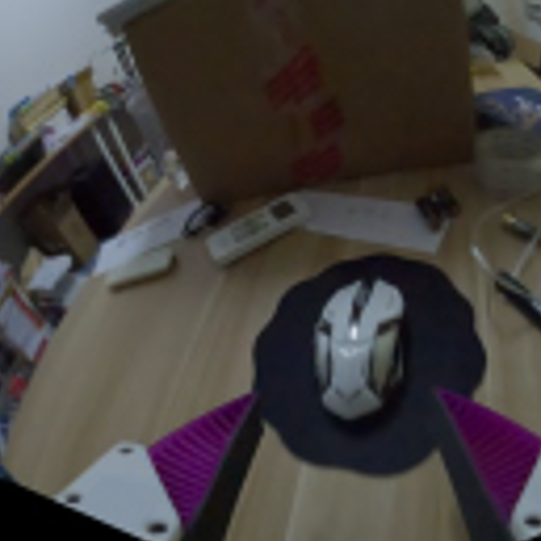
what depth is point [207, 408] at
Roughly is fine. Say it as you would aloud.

Thirty-one centimetres

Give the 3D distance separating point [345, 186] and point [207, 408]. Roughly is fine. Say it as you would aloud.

Thirty-three centimetres

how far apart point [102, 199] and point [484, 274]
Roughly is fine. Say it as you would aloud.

Two hundred twenty-seven centimetres

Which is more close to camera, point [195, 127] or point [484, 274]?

Point [484, 274]

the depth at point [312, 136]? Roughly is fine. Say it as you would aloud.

Forty-five centimetres

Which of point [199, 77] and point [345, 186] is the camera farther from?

Point [345, 186]

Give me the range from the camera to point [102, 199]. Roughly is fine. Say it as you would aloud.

Two hundred twelve centimetres

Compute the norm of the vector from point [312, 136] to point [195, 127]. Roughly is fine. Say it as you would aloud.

Sixteen centimetres

